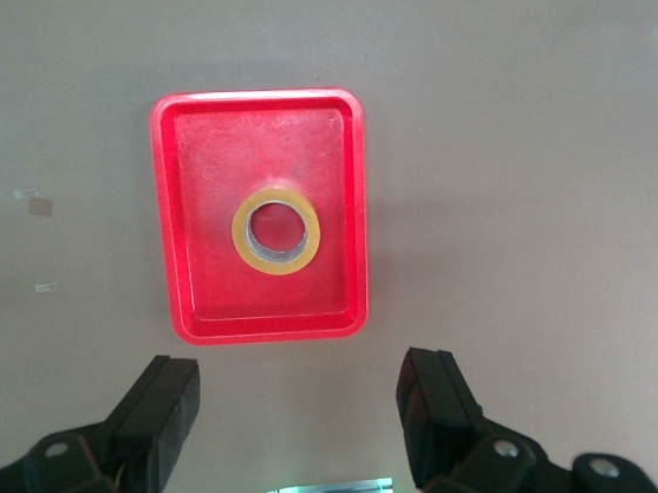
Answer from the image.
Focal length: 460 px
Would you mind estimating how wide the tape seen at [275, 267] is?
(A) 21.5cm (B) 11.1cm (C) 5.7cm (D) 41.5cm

(B) 11.1cm

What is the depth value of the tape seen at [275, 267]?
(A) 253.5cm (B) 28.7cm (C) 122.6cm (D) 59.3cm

(D) 59.3cm

